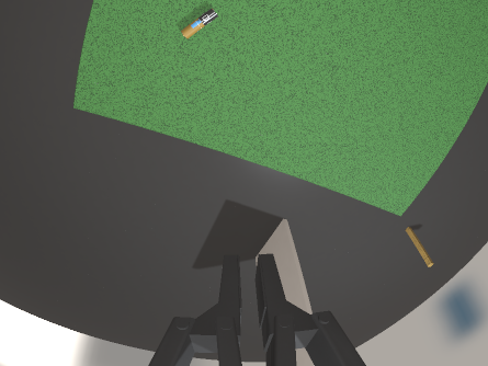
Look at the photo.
The lateral correction needed for the battery is to the left.
Of the spot at pixel 135,9 and the spot at pixel 395,15, the one with less distance to the fingertips is the spot at pixel 135,9.
To reach the spot at pixel 411,91, the hand has to go right.
The distance from the camera to the battery is 27.4 centimeters.
